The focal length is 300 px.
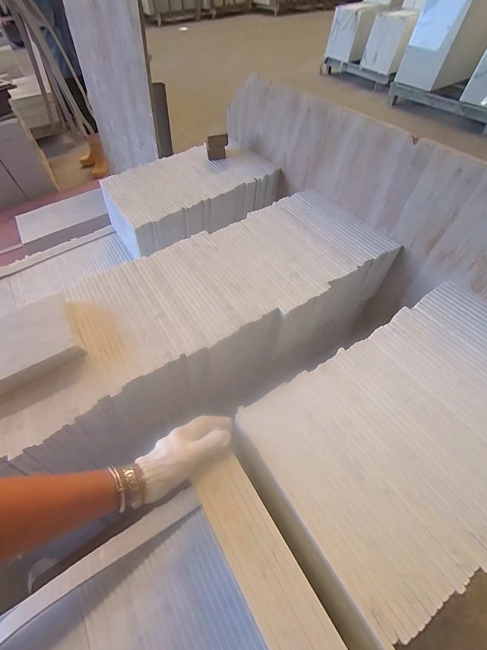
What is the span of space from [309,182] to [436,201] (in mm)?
355

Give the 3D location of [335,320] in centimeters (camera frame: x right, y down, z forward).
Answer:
(23.3, -1.2, 76.0)

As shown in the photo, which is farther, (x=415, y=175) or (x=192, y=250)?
(x=192, y=250)

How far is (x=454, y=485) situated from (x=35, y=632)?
63.8 centimetres

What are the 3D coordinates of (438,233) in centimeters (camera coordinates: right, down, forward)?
(38.7, -18.2, 59.3)

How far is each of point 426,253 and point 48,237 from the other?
73.04 inches

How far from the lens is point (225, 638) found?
17.43 inches

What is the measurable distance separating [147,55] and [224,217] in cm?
64.3

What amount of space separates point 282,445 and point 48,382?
41.8cm

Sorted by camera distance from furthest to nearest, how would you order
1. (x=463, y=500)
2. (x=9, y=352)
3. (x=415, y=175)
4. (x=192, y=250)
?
(x=192, y=250)
(x=415, y=175)
(x=9, y=352)
(x=463, y=500)

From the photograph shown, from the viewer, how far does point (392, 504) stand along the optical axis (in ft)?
1.252

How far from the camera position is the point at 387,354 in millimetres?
512

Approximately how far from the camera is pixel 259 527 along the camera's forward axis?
0.386 m

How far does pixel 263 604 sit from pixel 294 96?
3.261 ft

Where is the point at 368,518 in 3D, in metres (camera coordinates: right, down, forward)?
(0.157, 0.242, 0.374)

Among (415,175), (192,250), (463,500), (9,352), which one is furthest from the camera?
(192,250)

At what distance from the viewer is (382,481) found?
0.398m

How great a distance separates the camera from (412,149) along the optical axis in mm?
573

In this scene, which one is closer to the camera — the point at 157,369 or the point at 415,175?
the point at 157,369

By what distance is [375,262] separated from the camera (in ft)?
2.177

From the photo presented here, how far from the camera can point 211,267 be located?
0.673 meters

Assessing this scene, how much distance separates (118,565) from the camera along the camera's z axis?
476 millimetres

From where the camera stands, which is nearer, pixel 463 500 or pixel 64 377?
pixel 463 500
